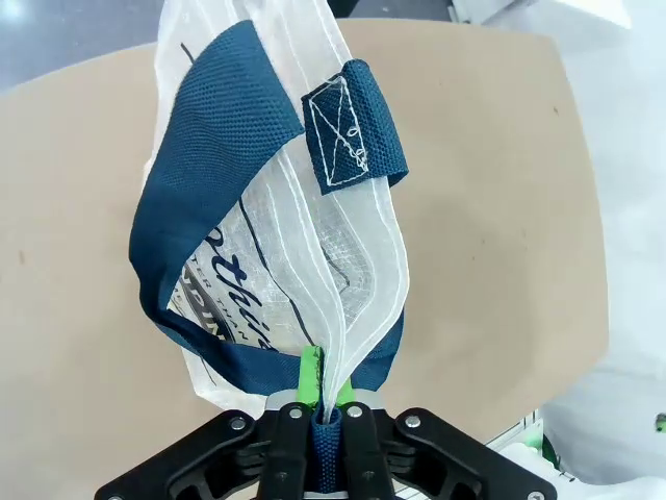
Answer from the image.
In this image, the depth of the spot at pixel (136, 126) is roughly thirty-three centimetres.
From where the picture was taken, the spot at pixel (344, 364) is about twelve centimetres away.
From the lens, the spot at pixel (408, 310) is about forty-two centimetres away.
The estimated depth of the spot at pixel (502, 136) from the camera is forty-six centimetres.
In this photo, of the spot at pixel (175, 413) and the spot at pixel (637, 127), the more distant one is the spot at pixel (637, 127).
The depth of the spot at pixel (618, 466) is one hundred eight centimetres.
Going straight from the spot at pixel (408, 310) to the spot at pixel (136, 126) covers thirty-five centimetres.
